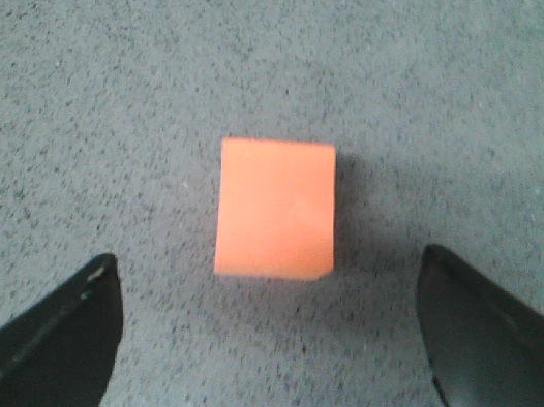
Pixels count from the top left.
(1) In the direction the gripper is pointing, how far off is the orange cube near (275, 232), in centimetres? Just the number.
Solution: 12.0
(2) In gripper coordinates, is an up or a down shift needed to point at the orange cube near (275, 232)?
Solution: down
